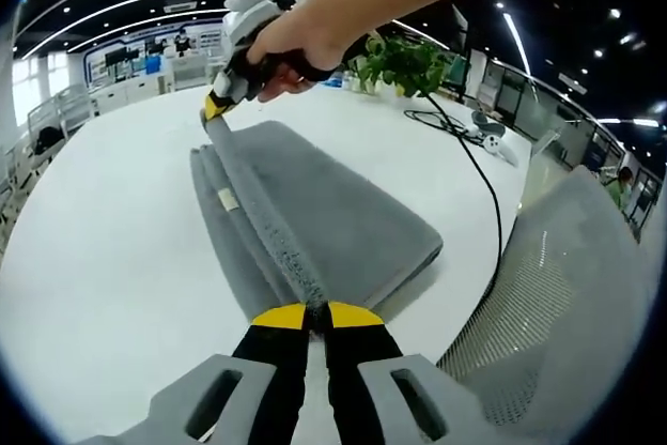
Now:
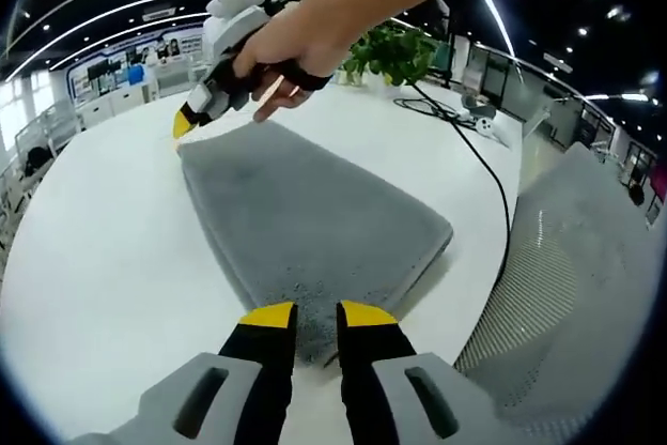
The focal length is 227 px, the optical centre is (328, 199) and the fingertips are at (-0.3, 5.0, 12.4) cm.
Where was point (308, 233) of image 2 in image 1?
[306, 234]
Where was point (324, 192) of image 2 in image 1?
[324, 196]
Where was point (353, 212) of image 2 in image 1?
[348, 217]
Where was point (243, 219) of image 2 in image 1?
[246, 216]
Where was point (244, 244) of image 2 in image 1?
[245, 240]
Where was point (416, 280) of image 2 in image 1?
[399, 285]
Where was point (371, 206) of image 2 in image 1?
[366, 214]
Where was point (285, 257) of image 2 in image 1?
[284, 255]
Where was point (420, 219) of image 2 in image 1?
[411, 229]
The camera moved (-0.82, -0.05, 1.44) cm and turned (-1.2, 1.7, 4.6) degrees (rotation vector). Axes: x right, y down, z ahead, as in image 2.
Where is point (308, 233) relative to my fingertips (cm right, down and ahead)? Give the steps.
Match in image 1: (306, 234)
Lens distortion: small
Without the rotation = (306, 234) rotated by (1.2, -1.7, -4.6) degrees = (302, 231)
Disparity in x = 302 - 308 = -6 px, too small to triangulate
Estimated depth: about 19.3 cm
Right of the camera = (x - centre x) * depth / focal length = (308 - 328) * 19.3 / 227 = -1.7 cm
Down from the camera = (y - centre y) * depth / focal length = (233 - 199) * 19.3 / 227 = 2.9 cm
Offset = (right, down, depth) - fingertips = (-1.7, 2.9, 19.3) - (-0.3, 5.0, 12.4) = (-1.4, -2.1, 6.9) cm
If I closed now, would that point be between the fingertips? no
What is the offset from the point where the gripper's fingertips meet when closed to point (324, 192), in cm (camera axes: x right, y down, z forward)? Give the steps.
Match in image 1: (324, 196)
Lens distortion: small
Without the rotation = (324, 196) rotated by (1.2, -1.7, -4.6) degrees = (317, 192)
Disparity in x = 317 - 324 = -7 px, too small to triangulate
Estimated depth: about 23.7 cm
Right of the camera = (x - centre x) * depth / focal length = (324 - 328) * 23.7 / 227 = -0.4 cm
Down from the camera = (y - centre y) * depth / focal length = (192 - 199) * 23.7 / 227 = -0.7 cm
Offset = (right, down, depth) - fingertips = (-0.4, -0.7, 23.7) - (-0.3, 5.0, 12.4) = (-0.1, -5.7, 11.3) cm
If I closed now, would that point be between the fingertips? no
